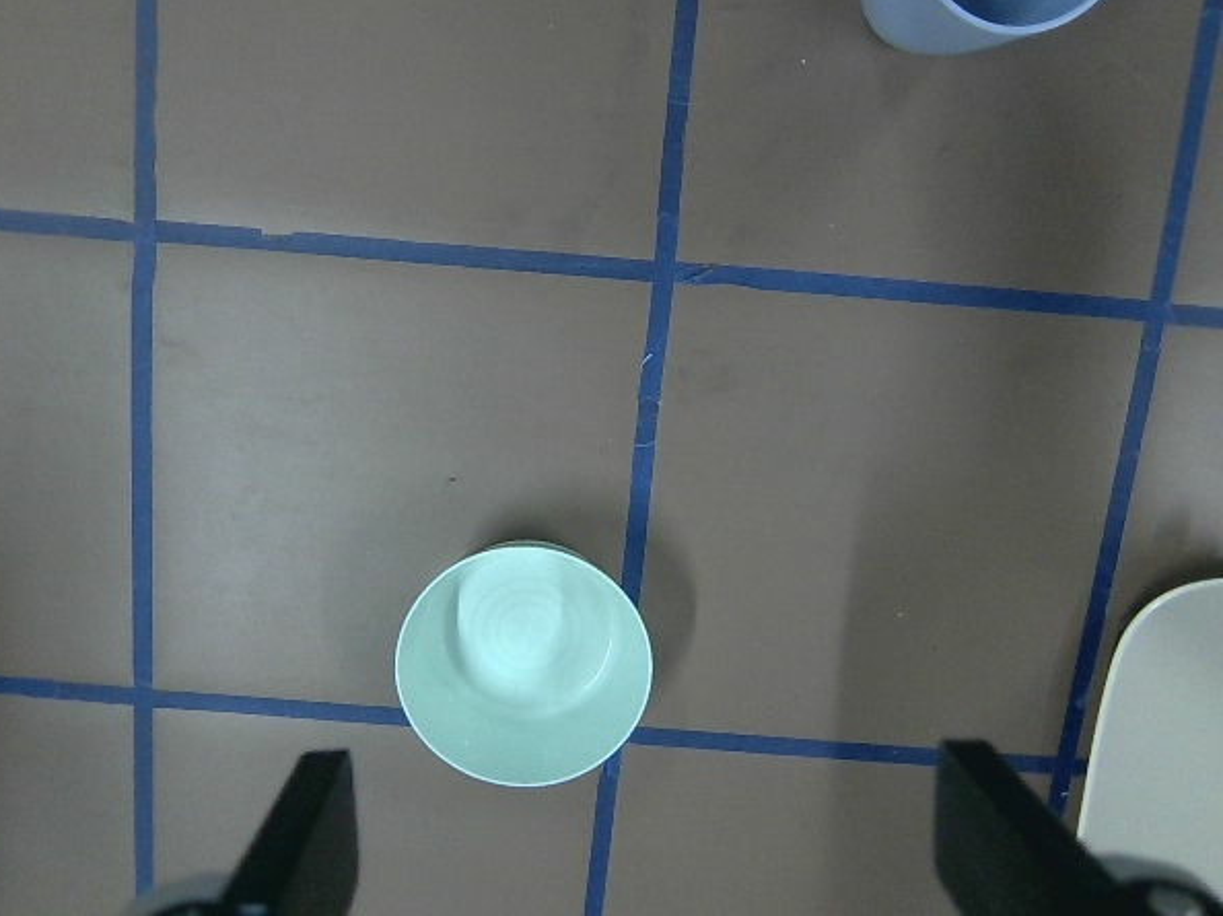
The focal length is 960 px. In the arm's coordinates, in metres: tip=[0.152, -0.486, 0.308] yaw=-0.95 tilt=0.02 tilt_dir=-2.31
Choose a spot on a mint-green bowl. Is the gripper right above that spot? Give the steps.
Mint-green bowl: at (526, 647)
Spot straight below the gripper: (594, 463)
Error right in the image ≈ -0.037 m
Error up in the image ≈ -0.094 m
Image right, in the arm's axes = (cos(yaw), sin(yaw)) = (cos(-0.95), sin(-0.95)) = (0.582, -0.813)
Image up, in the arm's axes = (-sin(yaw), cos(yaw)) = (0.813, 0.582)
Move = error right × image right + error up × image up = -0.037 × (0.582, -0.813) + (-0.094) × (0.813, 0.582) = (-0.098, -0.025) m
New position = tip + move = (0.152, -0.486) + (-0.098, -0.025) = (0.054, -0.511) m
Length of the move = √((-0.098)² + (-0.025)²) = 0.101 m
Lined up (within 0.02 m)? 0.101 ≥ 0.02, so no
